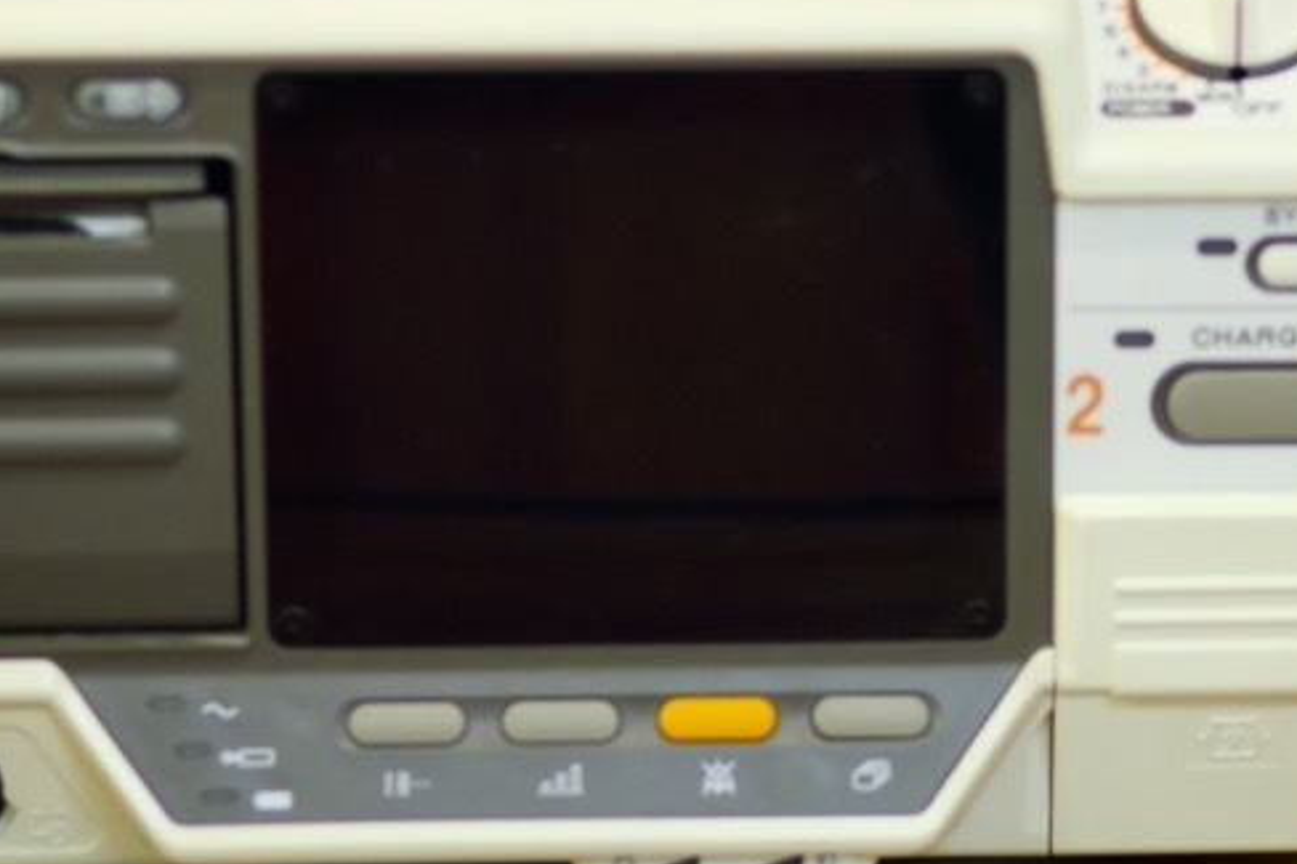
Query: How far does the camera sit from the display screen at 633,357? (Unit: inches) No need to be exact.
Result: 32in.
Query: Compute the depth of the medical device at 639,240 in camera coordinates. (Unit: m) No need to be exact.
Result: 0.82m.
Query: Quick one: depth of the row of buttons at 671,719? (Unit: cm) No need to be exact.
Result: 83cm.
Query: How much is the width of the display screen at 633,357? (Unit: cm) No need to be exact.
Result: 12cm.
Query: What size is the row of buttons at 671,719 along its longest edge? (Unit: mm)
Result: 98mm.
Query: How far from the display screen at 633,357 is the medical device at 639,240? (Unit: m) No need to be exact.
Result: 0.02m.
